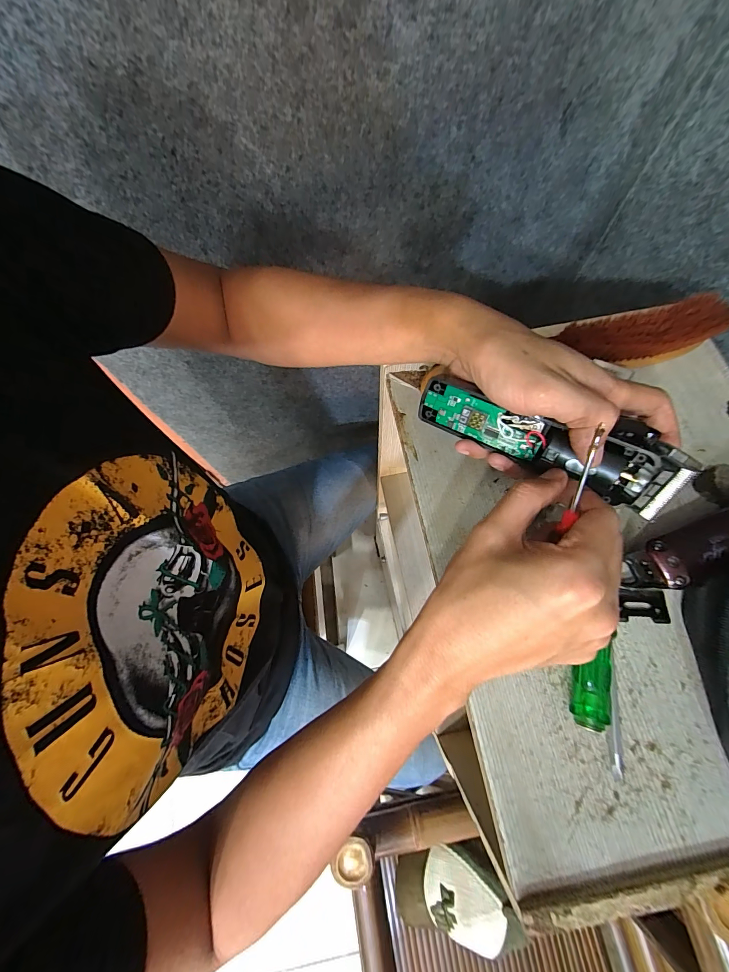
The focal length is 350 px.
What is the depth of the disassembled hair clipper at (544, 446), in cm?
24.1
